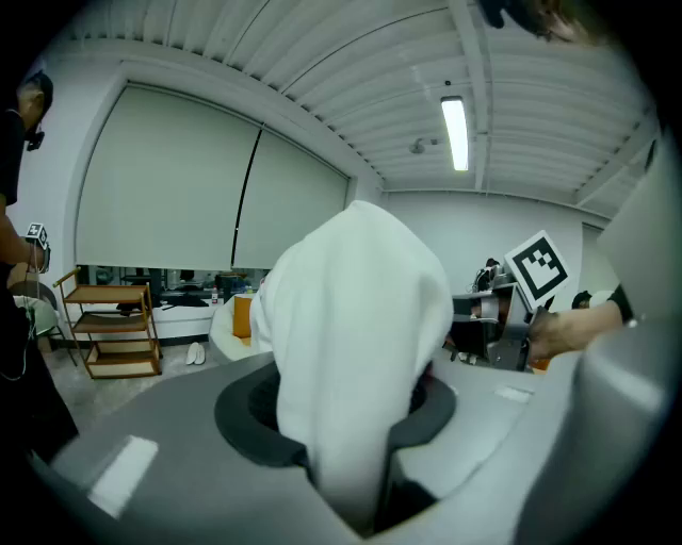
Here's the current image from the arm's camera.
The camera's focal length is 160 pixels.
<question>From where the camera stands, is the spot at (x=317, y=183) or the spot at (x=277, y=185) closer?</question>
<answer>spot at (x=277, y=185)</answer>
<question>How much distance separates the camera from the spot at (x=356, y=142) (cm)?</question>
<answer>207</answer>
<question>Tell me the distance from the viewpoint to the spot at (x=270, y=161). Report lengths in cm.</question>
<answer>165</answer>
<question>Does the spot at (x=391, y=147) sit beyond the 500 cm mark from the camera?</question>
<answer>No</answer>
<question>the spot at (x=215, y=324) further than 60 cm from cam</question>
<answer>Yes</answer>
